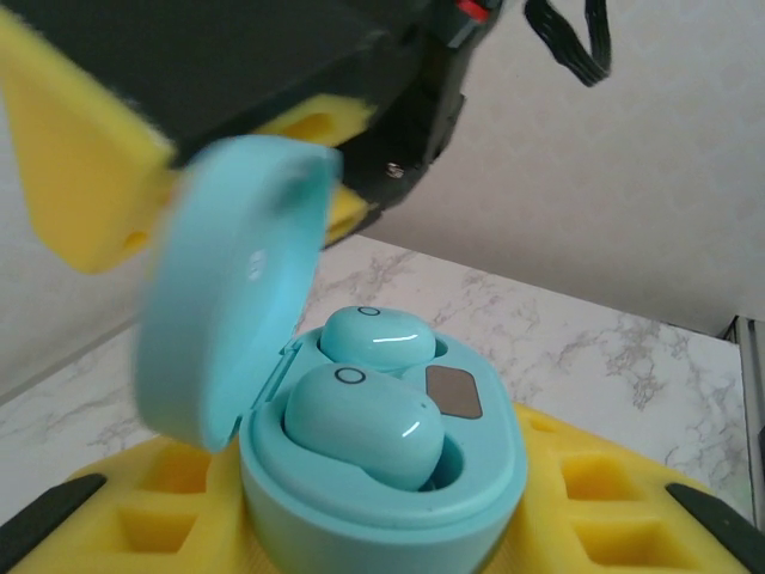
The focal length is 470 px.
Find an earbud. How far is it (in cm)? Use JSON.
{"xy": [354, 415], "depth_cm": 5.5}
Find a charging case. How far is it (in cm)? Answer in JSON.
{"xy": [210, 251], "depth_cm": 4.2}
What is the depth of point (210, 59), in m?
0.067
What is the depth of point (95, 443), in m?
0.464
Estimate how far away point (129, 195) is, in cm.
6.9
